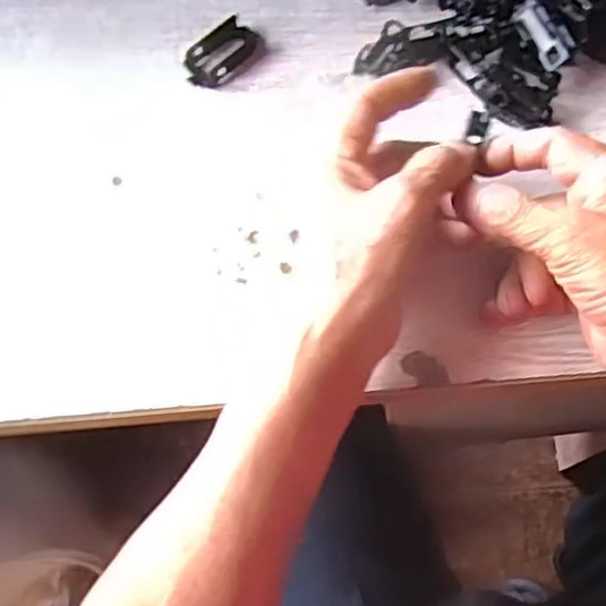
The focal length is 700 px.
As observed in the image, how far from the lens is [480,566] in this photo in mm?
1014

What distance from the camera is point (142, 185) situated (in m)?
0.427

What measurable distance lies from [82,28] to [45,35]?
0.072 feet

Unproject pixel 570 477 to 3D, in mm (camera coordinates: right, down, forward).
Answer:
(431, 280, 1060)

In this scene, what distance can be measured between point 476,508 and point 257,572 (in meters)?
0.804

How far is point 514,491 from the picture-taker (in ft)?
3.406

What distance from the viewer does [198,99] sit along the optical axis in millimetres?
445

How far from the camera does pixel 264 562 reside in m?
0.313

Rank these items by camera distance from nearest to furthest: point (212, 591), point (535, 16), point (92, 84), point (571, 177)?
point (212, 591), point (571, 177), point (535, 16), point (92, 84)

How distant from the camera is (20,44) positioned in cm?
46.6

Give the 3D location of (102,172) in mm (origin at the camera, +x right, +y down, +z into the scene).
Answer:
(-114, -74, 432)

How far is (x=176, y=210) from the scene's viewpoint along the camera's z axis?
0.419 m

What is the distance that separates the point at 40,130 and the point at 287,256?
0.541 ft

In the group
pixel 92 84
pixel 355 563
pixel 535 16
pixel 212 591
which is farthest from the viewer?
pixel 355 563

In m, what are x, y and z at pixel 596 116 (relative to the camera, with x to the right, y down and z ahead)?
(0.178, -0.113, 0.418)

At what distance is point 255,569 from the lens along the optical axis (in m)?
0.306

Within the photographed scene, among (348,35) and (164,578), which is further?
(348,35)

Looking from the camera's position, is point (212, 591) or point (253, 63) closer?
point (212, 591)

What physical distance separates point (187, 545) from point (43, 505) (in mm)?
1015

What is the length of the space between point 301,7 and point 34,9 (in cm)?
16.6

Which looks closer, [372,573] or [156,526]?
[156,526]

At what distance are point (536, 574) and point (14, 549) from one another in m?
0.861

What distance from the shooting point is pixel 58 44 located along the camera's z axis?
46.4cm
